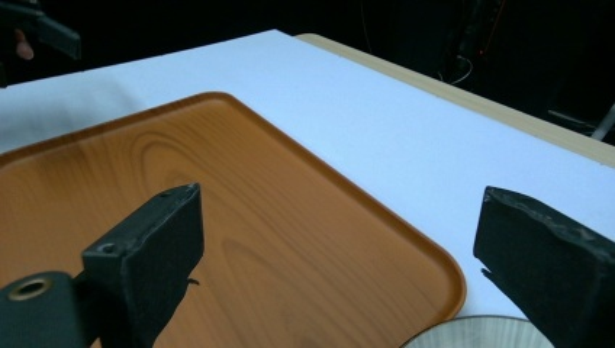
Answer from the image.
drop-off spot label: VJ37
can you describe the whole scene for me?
a brown tray with a wood-grain pattern and rounded corners sits on a white surface, with a pale round-edged object partly visible at the bottom. two dark gripper fingers reach in from the left and right, and another dark piece shows at the top left. the background beyond the table is mostly dark.

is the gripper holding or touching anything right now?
no, its fingers are open with nothing held between them.

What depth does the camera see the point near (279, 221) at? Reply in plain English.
About 26.6 cm.

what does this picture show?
a brown wood-grain tray on a white tabletop, seen between two dark gripper fingers.

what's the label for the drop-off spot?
the drop-off spot label is VJ37.

